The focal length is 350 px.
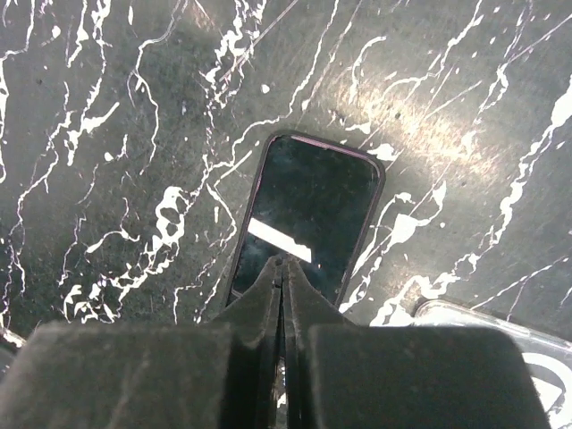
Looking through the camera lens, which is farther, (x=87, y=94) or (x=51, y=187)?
(x=51, y=187)

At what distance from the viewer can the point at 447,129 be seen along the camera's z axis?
0.199 metres

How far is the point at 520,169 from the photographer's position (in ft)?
0.642

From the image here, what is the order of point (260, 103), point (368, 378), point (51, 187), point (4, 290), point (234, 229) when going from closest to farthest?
point (368, 378)
point (260, 103)
point (234, 229)
point (51, 187)
point (4, 290)

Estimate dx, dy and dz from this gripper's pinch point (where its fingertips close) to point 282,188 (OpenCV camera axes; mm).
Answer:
(-1, -39, 77)

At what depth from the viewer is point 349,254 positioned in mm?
226

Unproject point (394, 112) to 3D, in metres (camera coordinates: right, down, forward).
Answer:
(0.063, -0.062, 0.204)

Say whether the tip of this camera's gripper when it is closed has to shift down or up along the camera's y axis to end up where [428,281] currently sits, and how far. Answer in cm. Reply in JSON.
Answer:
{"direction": "down", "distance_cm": 2.1}

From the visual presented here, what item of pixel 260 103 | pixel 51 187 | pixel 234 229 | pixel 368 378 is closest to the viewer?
pixel 368 378

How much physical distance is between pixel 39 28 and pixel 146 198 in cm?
13.8

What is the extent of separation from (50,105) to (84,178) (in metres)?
0.057

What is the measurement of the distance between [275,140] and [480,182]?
124 millimetres

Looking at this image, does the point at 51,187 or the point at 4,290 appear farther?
the point at 4,290

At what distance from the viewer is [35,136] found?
0.261m

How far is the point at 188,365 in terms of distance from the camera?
0.032m

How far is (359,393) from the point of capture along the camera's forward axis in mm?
32

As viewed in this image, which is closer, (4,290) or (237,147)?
(237,147)

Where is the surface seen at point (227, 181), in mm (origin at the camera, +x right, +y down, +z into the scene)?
(-40, -24, 235)

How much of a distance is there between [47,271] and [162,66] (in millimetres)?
194

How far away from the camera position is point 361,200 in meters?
0.216

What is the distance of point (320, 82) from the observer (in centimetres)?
20.9

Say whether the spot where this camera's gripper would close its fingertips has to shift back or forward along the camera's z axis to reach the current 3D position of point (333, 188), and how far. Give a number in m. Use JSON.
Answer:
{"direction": "forward", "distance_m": 0.070}

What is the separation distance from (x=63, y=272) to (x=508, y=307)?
0.326m

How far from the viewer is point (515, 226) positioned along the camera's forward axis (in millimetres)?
203

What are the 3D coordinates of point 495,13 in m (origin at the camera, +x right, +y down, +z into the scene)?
(0.110, -0.107, 0.182)

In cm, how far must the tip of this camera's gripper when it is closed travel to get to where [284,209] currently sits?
8.4

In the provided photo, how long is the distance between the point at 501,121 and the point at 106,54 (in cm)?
25.1
